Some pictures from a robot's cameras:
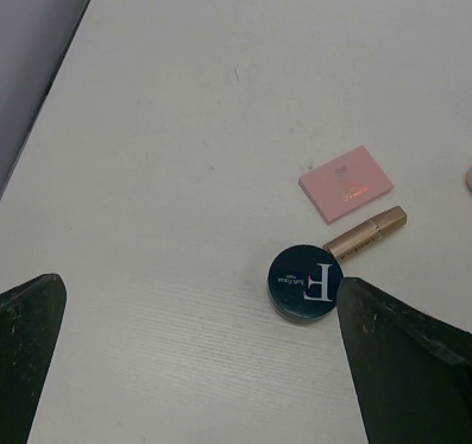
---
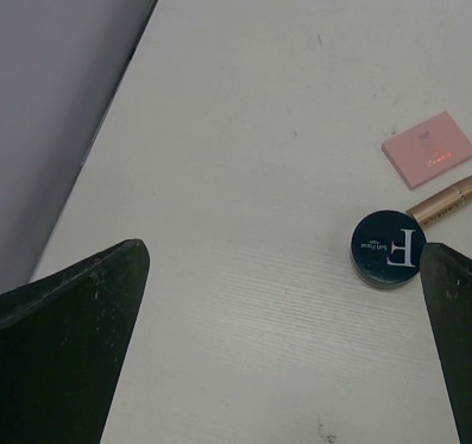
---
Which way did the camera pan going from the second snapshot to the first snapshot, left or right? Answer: right
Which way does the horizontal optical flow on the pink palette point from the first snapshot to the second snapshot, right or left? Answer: right
